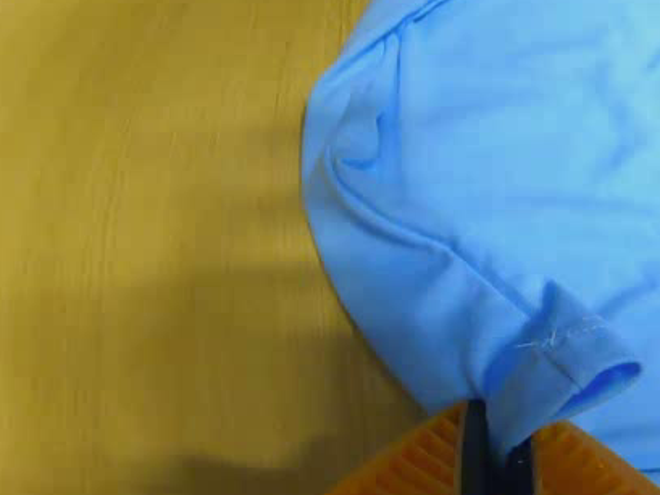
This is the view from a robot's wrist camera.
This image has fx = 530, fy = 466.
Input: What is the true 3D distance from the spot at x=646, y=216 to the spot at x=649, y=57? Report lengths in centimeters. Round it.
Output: About 10 cm apart.
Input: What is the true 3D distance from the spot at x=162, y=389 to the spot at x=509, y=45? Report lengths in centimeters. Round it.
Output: About 23 cm apart.
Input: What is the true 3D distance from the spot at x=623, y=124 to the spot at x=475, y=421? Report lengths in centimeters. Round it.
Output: About 15 cm apart.
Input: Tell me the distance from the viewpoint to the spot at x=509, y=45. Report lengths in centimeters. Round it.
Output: Estimated at 21 cm.
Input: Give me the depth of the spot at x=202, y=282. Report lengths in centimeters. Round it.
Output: Looks like 21 cm.
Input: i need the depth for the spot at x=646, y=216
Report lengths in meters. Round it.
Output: Approximately 0.16 m.
